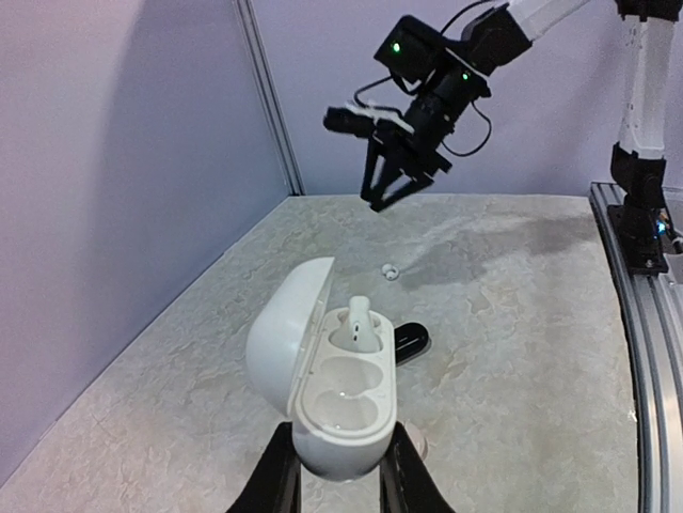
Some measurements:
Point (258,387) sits 7 cm from the camera.
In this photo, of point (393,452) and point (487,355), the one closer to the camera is point (393,452).
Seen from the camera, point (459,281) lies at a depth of 49 cm.
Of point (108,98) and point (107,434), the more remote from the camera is point (108,98).
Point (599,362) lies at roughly 31 cm from the camera.
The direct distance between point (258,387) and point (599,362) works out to 39 cm.
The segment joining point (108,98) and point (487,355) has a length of 68 cm.
